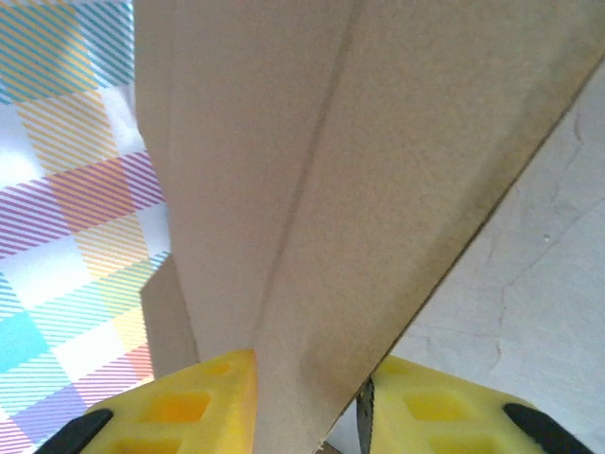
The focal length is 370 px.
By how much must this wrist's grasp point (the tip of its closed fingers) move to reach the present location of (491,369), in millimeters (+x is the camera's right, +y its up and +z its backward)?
(124, -56, -146)

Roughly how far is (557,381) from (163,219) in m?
0.523

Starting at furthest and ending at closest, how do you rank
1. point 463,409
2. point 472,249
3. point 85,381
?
point 85,381 → point 472,249 → point 463,409

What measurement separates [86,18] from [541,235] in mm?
477

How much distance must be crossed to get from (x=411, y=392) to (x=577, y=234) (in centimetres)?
14.9

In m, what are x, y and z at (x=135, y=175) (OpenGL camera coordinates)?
(-0.227, 0.074, -0.518)

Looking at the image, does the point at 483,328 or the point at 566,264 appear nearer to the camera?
the point at 566,264

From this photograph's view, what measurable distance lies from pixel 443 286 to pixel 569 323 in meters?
0.071

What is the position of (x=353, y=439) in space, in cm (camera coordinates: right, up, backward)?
(6.6, -25.4, -44.4)

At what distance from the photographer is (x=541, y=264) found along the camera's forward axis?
0.187 meters

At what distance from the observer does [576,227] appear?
16.8 centimetres

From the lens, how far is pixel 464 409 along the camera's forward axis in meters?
0.065

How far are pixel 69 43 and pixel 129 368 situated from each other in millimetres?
533

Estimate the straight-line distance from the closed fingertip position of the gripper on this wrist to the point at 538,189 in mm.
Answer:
148

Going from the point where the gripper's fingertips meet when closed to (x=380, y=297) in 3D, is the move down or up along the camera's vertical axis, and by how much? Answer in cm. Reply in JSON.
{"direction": "up", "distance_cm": 2.2}

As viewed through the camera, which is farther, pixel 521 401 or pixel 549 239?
pixel 549 239

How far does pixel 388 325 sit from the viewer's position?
0.069m

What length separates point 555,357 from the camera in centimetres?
20.1

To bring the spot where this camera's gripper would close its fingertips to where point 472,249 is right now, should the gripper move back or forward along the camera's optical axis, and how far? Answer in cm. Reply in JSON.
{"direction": "forward", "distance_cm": 12.3}

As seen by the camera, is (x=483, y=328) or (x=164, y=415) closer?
(x=164, y=415)

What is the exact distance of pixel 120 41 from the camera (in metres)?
0.431

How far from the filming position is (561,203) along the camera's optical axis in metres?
0.169

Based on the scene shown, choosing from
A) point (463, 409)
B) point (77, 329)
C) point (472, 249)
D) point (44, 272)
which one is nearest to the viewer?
point (463, 409)

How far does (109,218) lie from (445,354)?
0.464m

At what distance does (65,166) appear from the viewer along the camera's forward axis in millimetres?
456

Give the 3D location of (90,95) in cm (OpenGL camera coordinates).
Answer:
(-24.7, 15.9, -43.8)

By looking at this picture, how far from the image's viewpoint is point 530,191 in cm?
17.7
